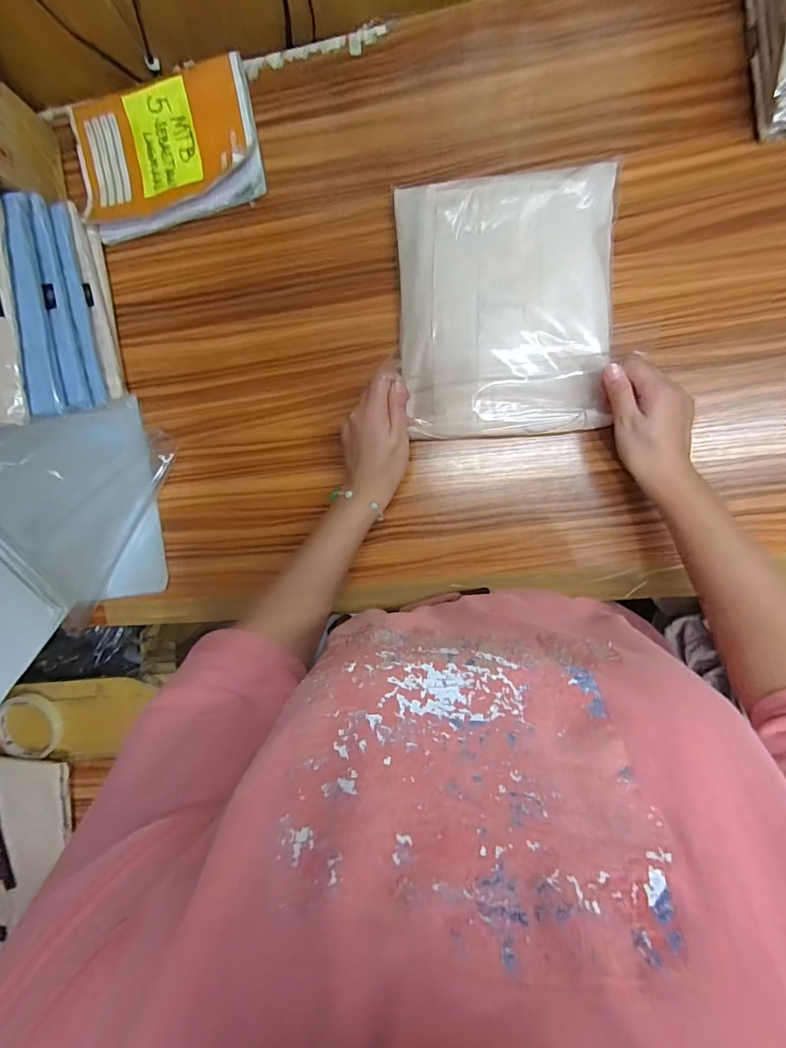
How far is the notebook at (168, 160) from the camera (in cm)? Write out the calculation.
Endpoints: (82, 178), (254, 123)
Actual span ≈ 19.9 cm
Apparent span = √((254 - 82)² + (178 - 123)²) = 181 px
Focal length ≈ 460 px
Depth = focal length · actual span / apparent span = 460 · 19.9 / 181 = 50.6 cm
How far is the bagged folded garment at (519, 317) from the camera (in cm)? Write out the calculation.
Endpoints: (504, 175), (504, 436)
Actual span ≈ 25.5 cm
Apparent span = 436 - 175 = 261 px
Depth = focal length · actual span / apparent span = 460 · 25.5 / 261 = 44.9 cm
